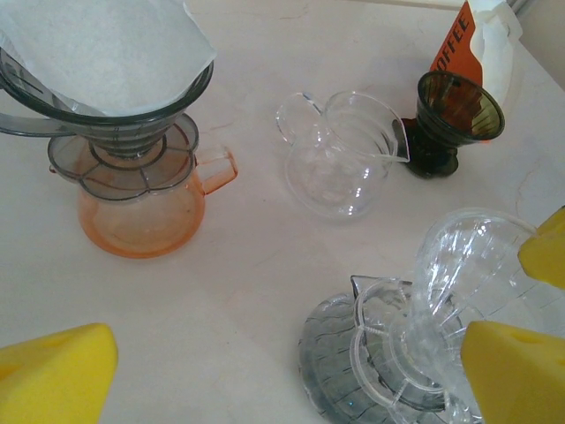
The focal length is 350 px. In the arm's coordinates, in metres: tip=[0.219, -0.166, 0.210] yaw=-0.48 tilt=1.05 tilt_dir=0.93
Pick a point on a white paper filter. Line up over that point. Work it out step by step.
White paper filter: at (106, 53)
Where the gripper would land: (218, 401)
Gap right in the image: about -0.086 m
Gap up in the image: about 0.141 m
Image right, in the arm's axes = (cos(yaw), sin(yaw)) = (cos(-0.48), sin(-0.48)) = (0.887, -0.462)
Image up, in the arm's axes = (-sin(yaw), cos(yaw)) = (0.462, 0.887)
Move = gap right * image right + gap up * image up = -0.086 * (0.887, -0.462) + 0.141 * (0.462, 0.887) = (-0.011, 0.165) m
Target = tip + move = (0.219, -0.166) + (-0.011, 0.165) = (0.208, -0.001) m
Length of the move = sqrt((-0.011)^2 + 0.165^2) = 0.165 m
Lined up before the move (within 0.02 m)? 0.165 >= 0.02, so no
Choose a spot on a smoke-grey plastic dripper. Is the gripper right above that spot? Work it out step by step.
Smoke-grey plastic dripper: at (168, 110)
Where the gripper would land: (218, 401)
Gap right in the image: about -0.051 m
Gap up in the image: about 0.115 m
Image right, in the arm's axes = (cos(yaw), sin(yaw)) = (cos(-0.48), sin(-0.48)) = (0.887, -0.462)
Image up, in the arm's axes = (-sin(yaw), cos(yaw)) = (0.462, 0.887)
Move = gap right * image right + gap up * image up = -0.051 * (0.887, -0.462) + 0.115 * (0.462, 0.887) = (0.008, 0.126) m
Target = tip + move = (0.219, -0.166) + (0.008, 0.126) = (0.227, -0.040) m
Length of the move = sqrt(0.008^2 + 0.126^2) = 0.126 m
Lined up (within 0.02 m)? 0.126 >= 0.02, so no
